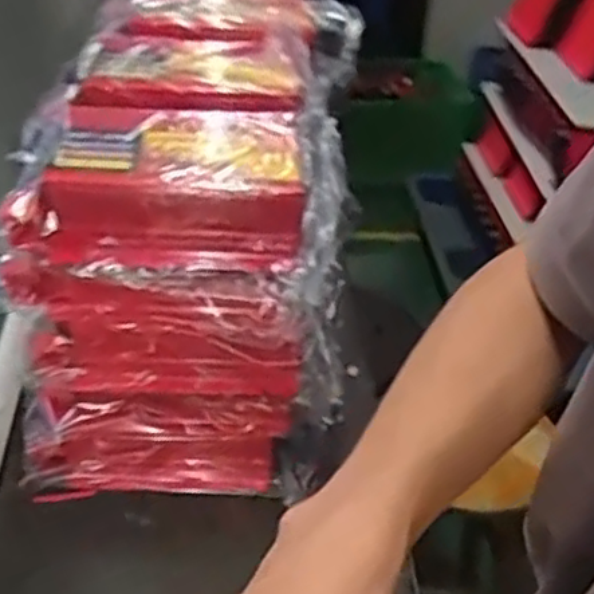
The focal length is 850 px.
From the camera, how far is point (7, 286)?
699 millimetres

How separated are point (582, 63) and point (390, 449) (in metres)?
2.11

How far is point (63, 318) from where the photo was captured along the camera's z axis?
2.394 feet

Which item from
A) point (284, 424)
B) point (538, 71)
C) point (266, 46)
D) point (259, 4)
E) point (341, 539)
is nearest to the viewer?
point (341, 539)

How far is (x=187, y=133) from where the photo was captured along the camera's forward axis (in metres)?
0.74

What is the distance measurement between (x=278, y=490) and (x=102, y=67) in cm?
45.0

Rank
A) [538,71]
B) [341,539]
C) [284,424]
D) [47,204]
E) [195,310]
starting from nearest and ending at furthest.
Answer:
[341,539] < [47,204] < [195,310] < [284,424] < [538,71]

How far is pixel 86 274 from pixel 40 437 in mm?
169

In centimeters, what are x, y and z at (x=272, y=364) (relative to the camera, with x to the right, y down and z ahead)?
(-2.3, 6.1, 75.5)

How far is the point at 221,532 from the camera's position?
2.650 ft

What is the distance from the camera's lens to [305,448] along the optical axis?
829 mm

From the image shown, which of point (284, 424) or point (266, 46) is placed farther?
point (266, 46)

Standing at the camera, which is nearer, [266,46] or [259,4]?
[266,46]

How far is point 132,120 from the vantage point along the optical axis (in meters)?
0.75

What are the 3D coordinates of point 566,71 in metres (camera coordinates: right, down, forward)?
(0.655, -0.540, 2.248)

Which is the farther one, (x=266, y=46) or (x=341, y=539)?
(x=266, y=46)

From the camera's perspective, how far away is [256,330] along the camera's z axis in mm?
728

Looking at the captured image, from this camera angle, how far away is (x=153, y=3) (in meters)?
1.01

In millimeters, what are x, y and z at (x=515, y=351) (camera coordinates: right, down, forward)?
(96, 26, 385)

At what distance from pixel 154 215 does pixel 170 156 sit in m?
0.05

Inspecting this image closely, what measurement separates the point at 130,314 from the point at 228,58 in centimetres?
31.0

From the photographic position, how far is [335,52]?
1070 mm

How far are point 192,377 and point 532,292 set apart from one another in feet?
1.38
